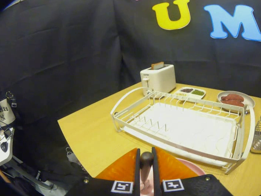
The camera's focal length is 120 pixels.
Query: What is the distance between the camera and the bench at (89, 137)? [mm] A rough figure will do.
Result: 403 millimeters.
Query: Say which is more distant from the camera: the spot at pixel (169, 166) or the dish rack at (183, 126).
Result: The dish rack at (183, 126).
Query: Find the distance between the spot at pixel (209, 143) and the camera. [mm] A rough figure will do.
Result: 257 millimeters.
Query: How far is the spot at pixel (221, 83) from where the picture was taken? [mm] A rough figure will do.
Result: 603 millimeters.
